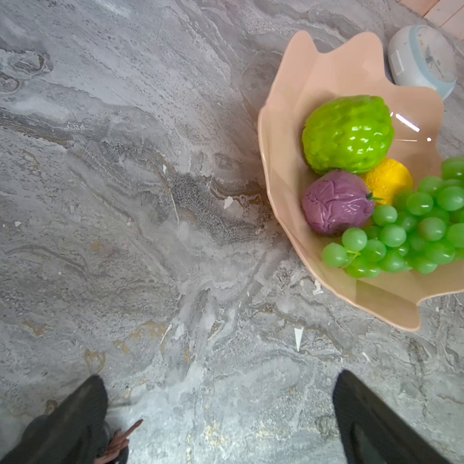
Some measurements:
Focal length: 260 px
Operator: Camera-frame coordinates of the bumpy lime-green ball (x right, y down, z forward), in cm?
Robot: (10.6, -8.1, 21.3)
